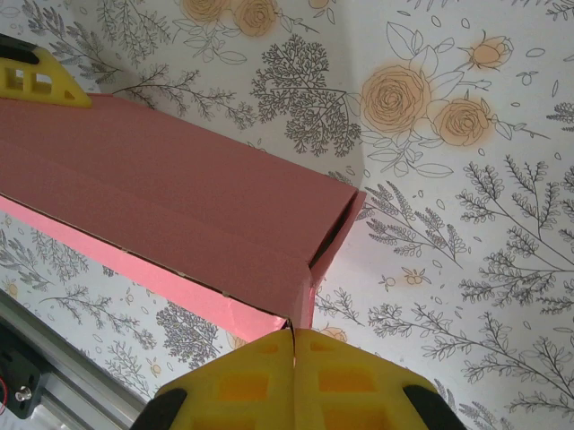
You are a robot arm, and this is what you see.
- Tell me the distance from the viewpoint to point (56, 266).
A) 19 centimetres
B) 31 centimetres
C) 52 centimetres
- B) 31 centimetres
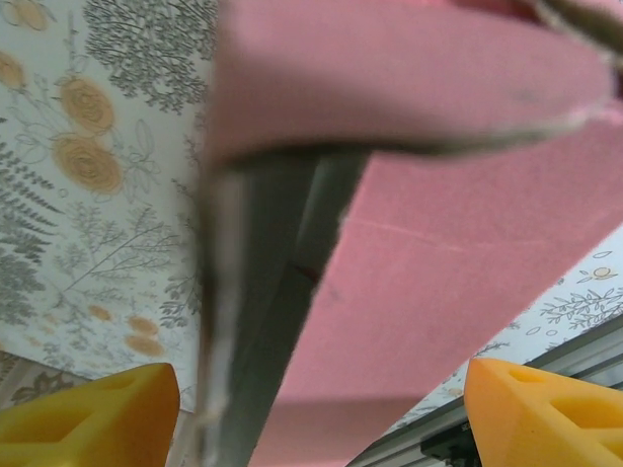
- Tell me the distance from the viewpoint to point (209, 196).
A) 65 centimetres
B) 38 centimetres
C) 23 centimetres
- C) 23 centimetres
